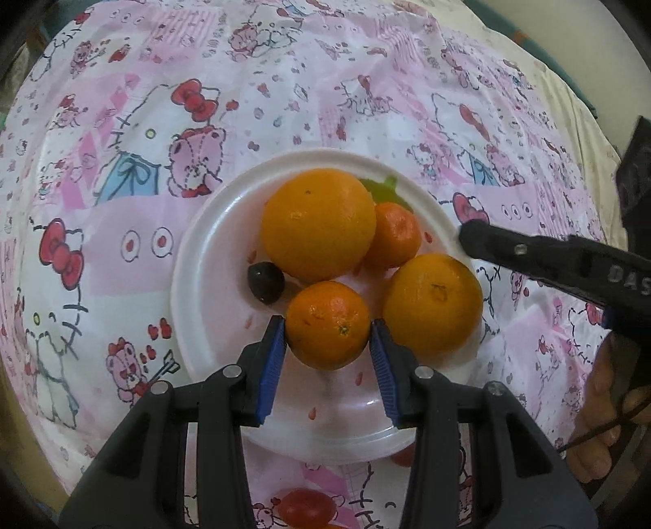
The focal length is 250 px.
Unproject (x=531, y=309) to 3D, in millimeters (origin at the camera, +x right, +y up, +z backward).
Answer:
(228, -54, -206)

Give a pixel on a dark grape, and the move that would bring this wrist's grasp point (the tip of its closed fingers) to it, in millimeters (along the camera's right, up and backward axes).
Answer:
(265,282), offset (-33, 23, -3)

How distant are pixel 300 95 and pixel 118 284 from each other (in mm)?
196

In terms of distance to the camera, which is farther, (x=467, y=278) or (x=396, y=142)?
(x=396, y=142)

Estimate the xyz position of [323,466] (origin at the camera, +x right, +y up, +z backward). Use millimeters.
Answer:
(-2, -130, -120)

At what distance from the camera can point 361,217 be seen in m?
0.12

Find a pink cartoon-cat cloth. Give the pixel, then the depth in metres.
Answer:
(162, 122), 0.140 metres

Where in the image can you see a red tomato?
(305, 508)

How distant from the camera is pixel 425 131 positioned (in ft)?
0.71

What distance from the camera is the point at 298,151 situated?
0.15m

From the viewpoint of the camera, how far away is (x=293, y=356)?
13.8 centimetres

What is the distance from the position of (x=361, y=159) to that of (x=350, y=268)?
87 mm

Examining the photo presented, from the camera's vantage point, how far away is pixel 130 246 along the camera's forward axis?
11.4 cm

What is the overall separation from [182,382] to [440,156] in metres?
0.27

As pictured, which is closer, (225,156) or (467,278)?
(467,278)

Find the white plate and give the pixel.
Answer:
[203, 261]

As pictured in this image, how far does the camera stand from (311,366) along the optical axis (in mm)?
114

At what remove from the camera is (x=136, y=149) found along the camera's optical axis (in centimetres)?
12.7

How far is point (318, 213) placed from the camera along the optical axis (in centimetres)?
11.7

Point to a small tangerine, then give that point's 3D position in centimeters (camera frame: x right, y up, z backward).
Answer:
(397, 236), at (4.2, 1.5, -14.4)

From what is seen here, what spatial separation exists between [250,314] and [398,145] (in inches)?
7.21

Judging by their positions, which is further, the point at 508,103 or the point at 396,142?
the point at 508,103
